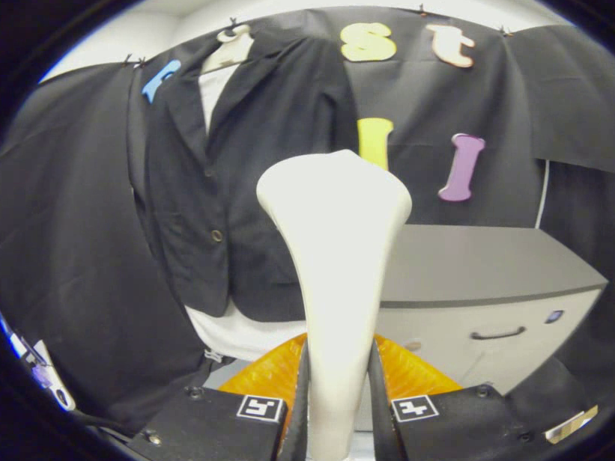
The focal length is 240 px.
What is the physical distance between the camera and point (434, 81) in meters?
0.434

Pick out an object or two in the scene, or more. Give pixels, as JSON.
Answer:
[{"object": "grey cabinet", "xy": [486, 266]}, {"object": "white garment steamer", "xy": [337, 266]}, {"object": "drawer handle", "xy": [503, 335]}, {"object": "black jacket", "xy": [247, 169]}]

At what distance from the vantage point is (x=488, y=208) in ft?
1.724

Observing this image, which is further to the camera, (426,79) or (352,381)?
(426,79)

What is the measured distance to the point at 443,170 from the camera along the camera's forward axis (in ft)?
1.703

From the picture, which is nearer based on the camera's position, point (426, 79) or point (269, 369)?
point (269, 369)

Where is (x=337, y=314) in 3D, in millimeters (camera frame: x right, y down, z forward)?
(14, 48, 112)

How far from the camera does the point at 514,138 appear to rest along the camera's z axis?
0.448m

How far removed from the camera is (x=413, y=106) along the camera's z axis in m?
0.473

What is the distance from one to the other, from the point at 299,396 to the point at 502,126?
0.775 metres

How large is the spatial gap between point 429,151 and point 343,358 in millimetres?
578

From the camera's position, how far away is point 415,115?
0.482 meters

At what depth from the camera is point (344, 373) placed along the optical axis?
0.094m

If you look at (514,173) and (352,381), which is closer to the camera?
(352,381)

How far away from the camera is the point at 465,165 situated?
0.502 m

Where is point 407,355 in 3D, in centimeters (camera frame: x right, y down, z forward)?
(4.8, 7.3, 9.8)

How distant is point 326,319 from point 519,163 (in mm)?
751

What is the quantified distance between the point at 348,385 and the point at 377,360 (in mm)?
20
